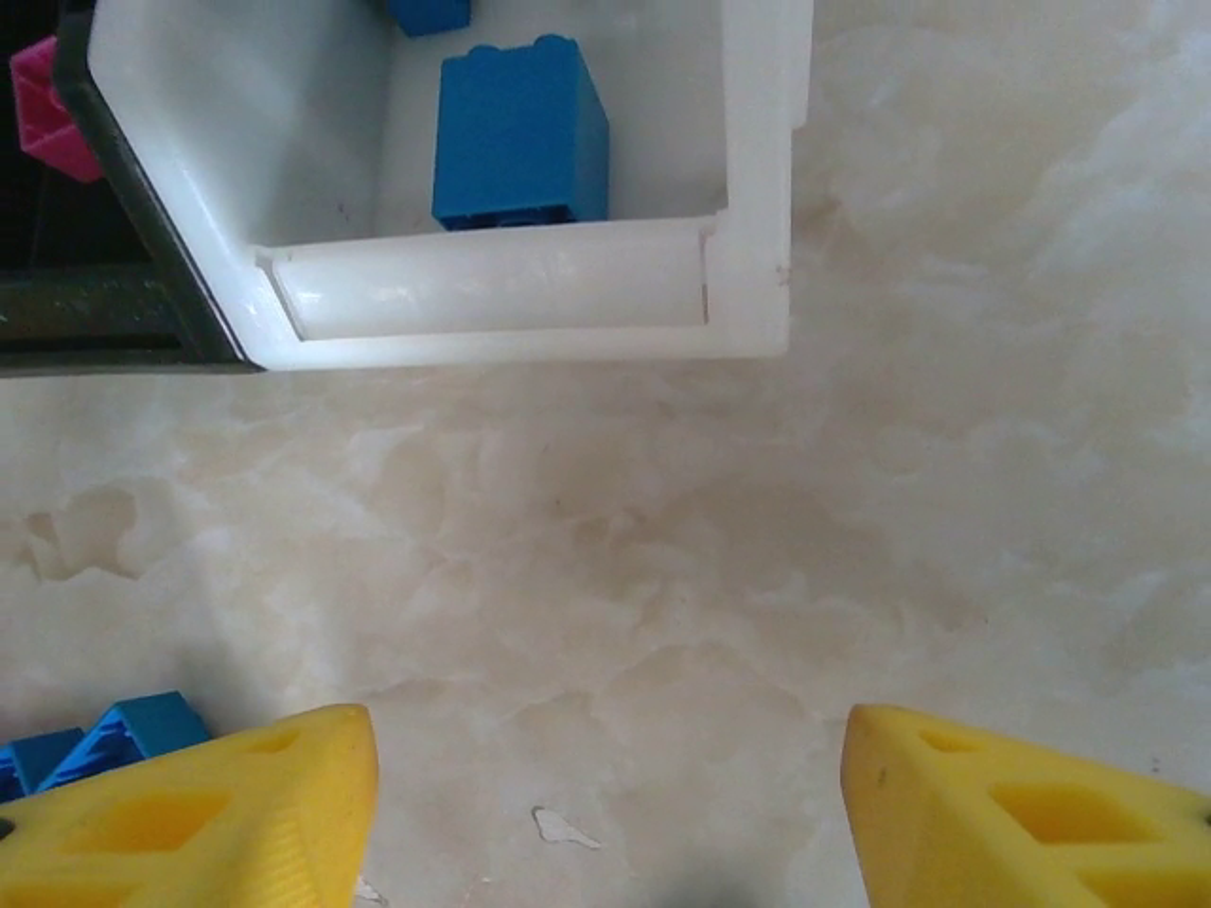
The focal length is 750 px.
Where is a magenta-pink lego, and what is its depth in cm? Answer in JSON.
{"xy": [48, 133], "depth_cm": 20.9}
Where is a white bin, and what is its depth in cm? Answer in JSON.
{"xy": [279, 122], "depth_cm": 16.4}
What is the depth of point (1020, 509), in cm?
15.5
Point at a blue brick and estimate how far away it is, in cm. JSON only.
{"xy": [31, 755], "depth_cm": 18.3}
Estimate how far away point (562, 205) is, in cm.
15.6
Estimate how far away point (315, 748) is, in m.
0.077
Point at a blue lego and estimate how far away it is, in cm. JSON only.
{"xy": [523, 127], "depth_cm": 15.8}
